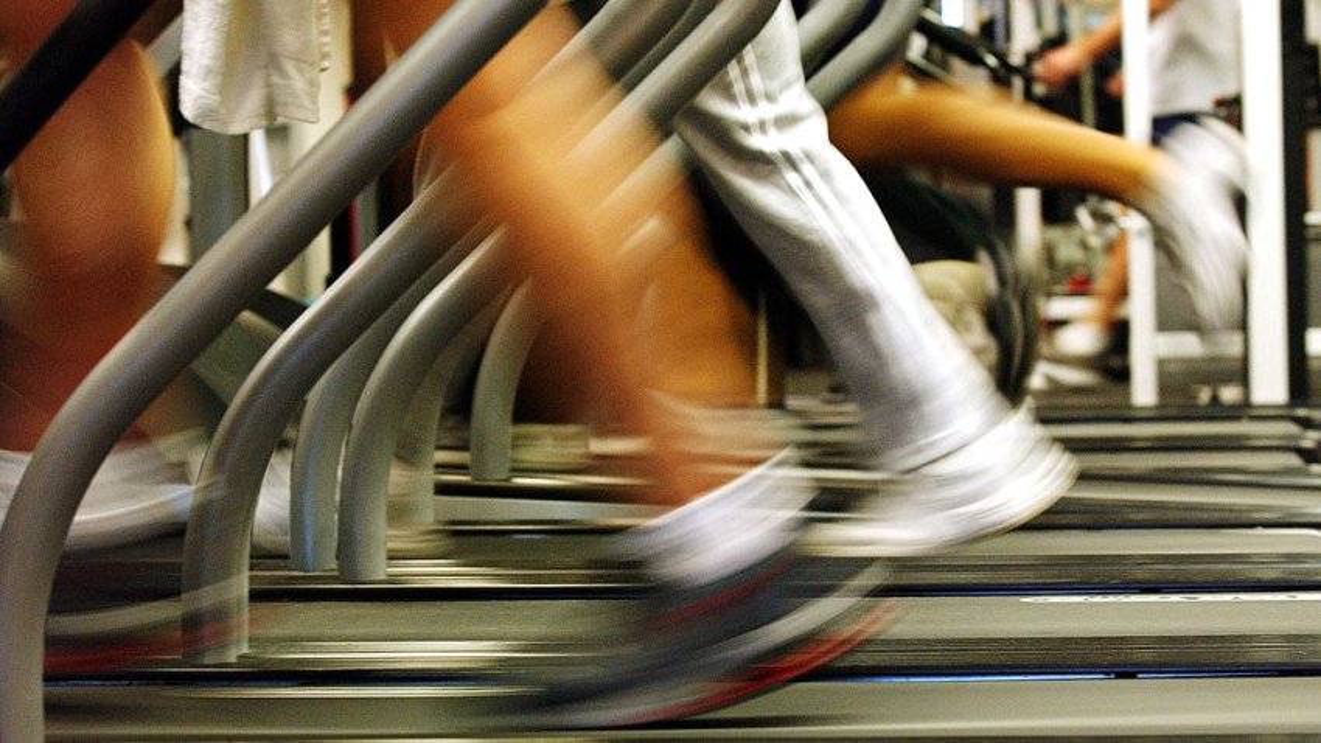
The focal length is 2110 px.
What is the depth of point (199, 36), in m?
1.949
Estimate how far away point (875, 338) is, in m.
2.184
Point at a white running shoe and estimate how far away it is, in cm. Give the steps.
Pixel: (959, 495)
Edges: (826, 547), (1065, 451)
Apparent span = sqrt((1065 - 826)^2 + (547 - 451)^2) = 258 px
True span ≈ 26.2 cm
Distance = focal length * true span / apparent span = 2110 * 26.2 / 258 = 214.3 cm
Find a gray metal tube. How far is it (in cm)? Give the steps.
Pixel: (272, 417)
Edges: (193, 659), (426, 193)
Apparent span = sqrt((426 - 193)^2 + (659 - 193)^2) = 521 px
True span ≈ 50.0 cm
Distance = focal length * true span / apparent span = 2110 * 50.0 / 521 = 202.5 cm
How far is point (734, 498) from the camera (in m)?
1.795
